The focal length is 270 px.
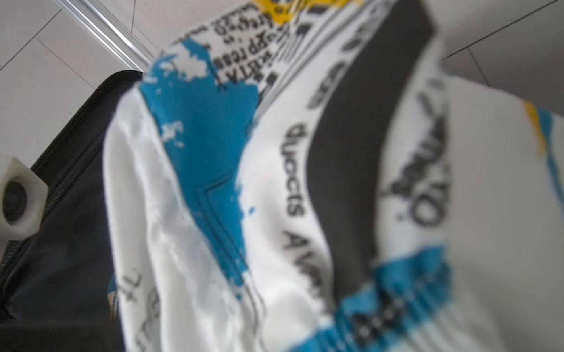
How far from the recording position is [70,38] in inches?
16.08

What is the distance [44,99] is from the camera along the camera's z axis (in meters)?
0.380

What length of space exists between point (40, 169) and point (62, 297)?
0.149m

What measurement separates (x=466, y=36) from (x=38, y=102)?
51.2cm

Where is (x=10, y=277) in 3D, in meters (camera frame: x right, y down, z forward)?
(-0.317, 0.109, 0.269)

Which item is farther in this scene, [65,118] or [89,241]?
[65,118]

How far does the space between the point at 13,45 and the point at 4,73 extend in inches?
1.57

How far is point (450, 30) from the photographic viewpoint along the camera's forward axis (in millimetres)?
226

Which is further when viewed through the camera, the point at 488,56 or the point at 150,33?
the point at 150,33

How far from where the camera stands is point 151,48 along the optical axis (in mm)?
426

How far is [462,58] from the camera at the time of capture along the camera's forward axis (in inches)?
9.25

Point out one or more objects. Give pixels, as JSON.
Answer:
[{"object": "garment", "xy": [294, 224]}]

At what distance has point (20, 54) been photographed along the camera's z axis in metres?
0.373

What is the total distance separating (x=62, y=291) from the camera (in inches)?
11.57

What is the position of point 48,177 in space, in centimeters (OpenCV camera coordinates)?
(-28.0, 0.0, 29.6)

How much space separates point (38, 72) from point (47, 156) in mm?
172

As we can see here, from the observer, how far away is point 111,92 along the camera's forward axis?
1.115 ft
